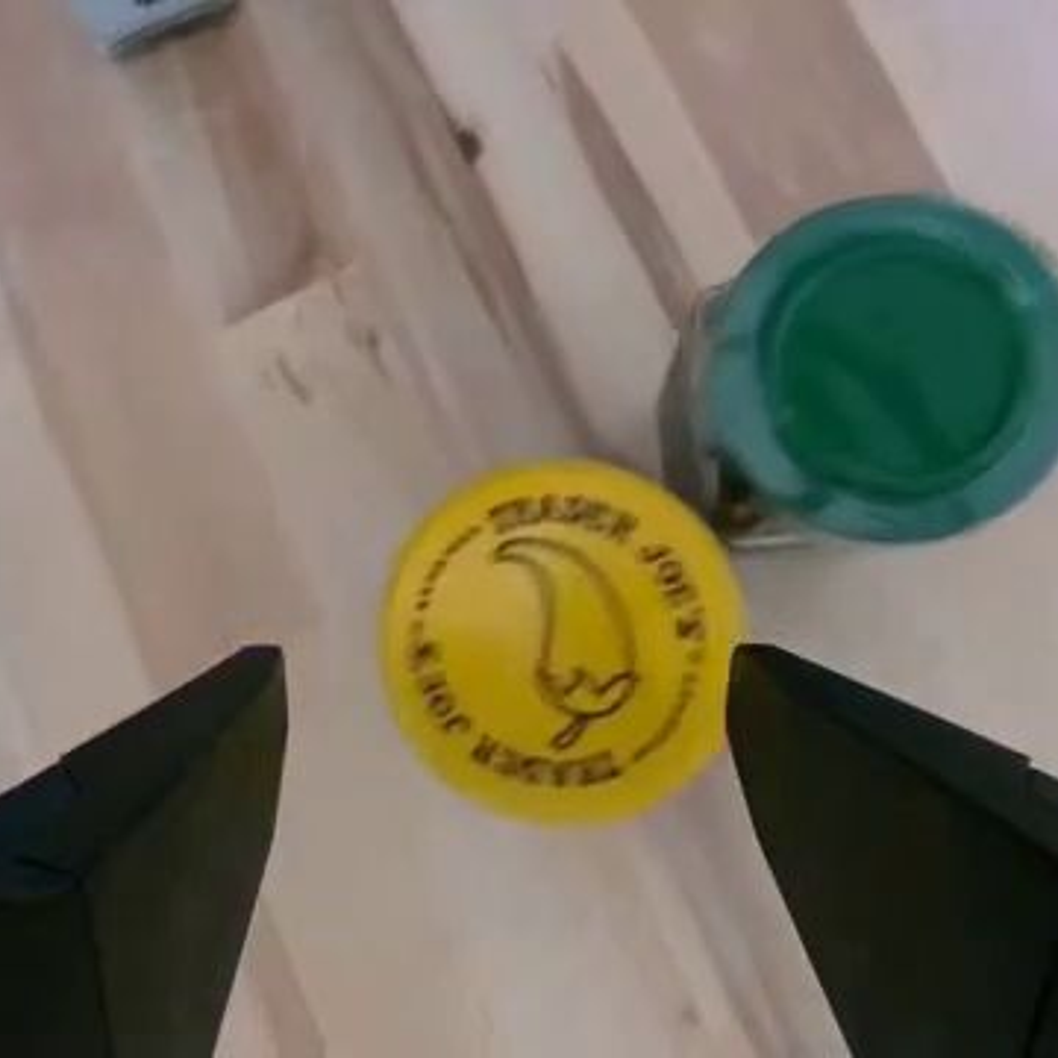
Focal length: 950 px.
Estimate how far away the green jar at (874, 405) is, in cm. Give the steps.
Actual size ≈ 4.4 cm
Edges: (871, 198), (876, 542)
Apparent size = sqrt((876 - 871)^2 + (542 - 198)^2) = 344 px
Depth = focal length * actual size / apparent size = 950 * 4.4 / 344 = 12.2 cm
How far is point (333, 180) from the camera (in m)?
0.249
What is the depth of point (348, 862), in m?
0.238
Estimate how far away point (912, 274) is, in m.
0.120
